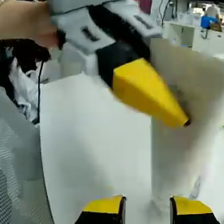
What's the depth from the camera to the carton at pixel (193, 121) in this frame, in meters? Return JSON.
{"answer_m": 0.085}
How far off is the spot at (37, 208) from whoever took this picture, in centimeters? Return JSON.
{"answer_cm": 19.6}
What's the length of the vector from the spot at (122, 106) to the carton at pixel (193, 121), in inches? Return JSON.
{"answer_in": 11.7}
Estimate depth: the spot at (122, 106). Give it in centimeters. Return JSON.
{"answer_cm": 38.2}
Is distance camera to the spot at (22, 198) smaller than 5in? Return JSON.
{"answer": false}
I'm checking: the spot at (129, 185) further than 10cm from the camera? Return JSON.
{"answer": true}
